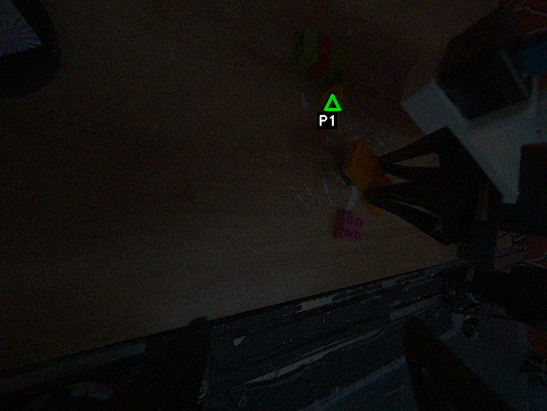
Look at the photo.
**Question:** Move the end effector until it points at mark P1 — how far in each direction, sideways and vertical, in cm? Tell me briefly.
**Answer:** Translate 3.6 cm right and 5.7 cm up.

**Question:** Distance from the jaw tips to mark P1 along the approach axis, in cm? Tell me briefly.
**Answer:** That'd be 25.2 cm.

